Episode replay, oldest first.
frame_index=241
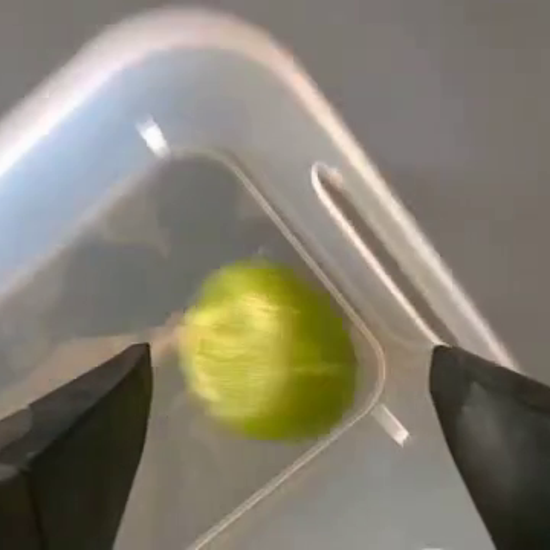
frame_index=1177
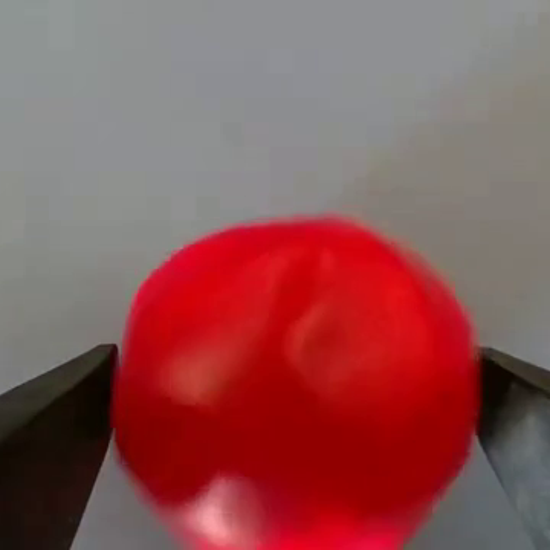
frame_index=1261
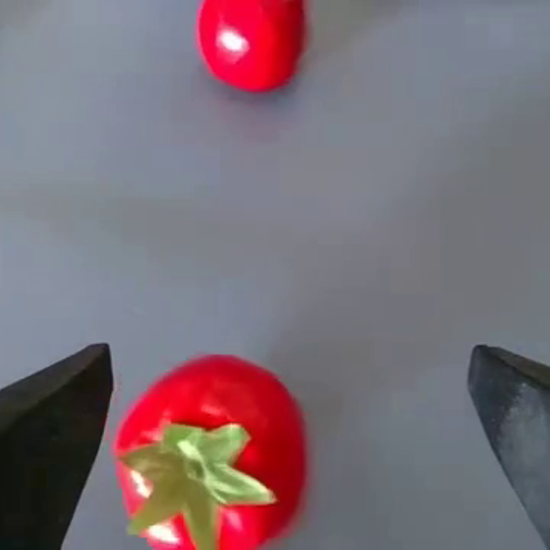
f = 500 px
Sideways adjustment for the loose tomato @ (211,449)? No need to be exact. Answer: Measured sideways from the fingers, the position of the loose tomato @ (211,449) is 2 cm left.
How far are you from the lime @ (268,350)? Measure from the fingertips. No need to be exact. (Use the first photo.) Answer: From the fingertips, the distance to the lime @ (268,350) comes to 4 cm.
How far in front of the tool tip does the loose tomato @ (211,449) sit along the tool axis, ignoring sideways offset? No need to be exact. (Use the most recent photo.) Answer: The approach depth from the fingertips to the loose tomato @ (211,449) is about 3 cm.
